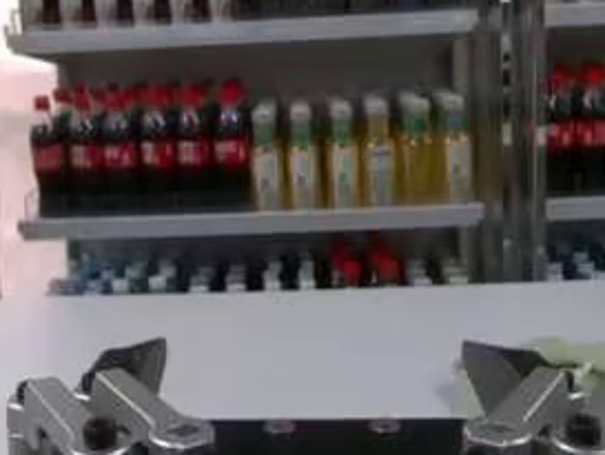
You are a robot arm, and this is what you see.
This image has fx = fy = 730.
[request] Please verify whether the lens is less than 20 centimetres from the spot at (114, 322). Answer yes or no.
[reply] No.
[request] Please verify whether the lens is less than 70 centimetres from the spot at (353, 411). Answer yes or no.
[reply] Yes.
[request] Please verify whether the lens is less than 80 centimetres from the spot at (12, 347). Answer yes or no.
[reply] Yes.
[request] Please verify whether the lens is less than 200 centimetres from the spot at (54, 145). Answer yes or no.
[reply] Yes.
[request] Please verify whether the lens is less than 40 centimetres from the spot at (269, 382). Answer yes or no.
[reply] No.
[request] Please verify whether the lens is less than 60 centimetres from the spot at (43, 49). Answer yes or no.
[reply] No.
